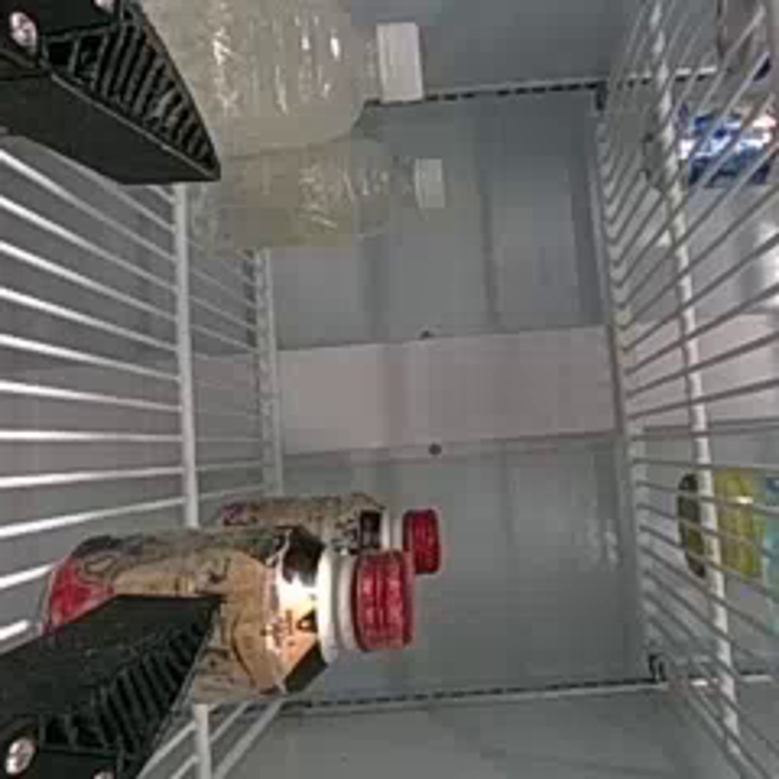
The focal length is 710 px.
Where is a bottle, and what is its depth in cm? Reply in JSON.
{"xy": [316, 608], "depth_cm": 25.8}
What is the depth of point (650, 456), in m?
0.541
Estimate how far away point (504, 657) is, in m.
0.549
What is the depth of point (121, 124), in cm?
14.3
